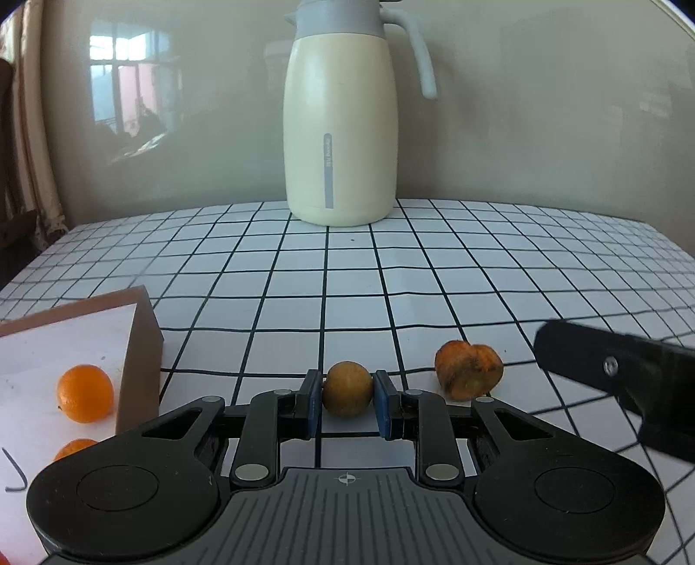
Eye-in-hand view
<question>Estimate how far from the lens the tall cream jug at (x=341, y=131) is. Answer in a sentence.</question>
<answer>The distance from the camera to the tall cream jug at (x=341, y=131) is 29.6 centimeters.</answer>
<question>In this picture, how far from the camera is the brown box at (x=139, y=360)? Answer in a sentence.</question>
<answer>In camera coordinates, the brown box at (x=139, y=360) has a depth of 14.2 centimeters.</answer>
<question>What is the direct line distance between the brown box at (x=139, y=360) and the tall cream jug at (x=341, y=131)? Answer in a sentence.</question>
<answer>The actual distance between the brown box at (x=139, y=360) and the tall cream jug at (x=341, y=131) is close to 27.3 centimeters.</answer>
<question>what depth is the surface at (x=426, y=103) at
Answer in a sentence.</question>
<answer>From the viewpoint of this photo, the surface at (x=426, y=103) is 39.6 centimeters away.</answer>
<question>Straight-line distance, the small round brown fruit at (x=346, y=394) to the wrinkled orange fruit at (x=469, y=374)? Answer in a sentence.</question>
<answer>The small round brown fruit at (x=346, y=394) and the wrinkled orange fruit at (x=469, y=374) sit about 6.2 centimeters from each other.</answer>
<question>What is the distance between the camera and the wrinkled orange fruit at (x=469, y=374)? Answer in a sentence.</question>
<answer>From where the picture was taken, the wrinkled orange fruit at (x=469, y=374) is about 14.9 centimeters away.</answer>
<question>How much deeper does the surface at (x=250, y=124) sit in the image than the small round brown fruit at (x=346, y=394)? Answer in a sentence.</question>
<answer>The distance from the camera to the surface at (x=250, y=124) exceeds that to the small round brown fruit at (x=346, y=394) by 27.2 centimeters.</answer>
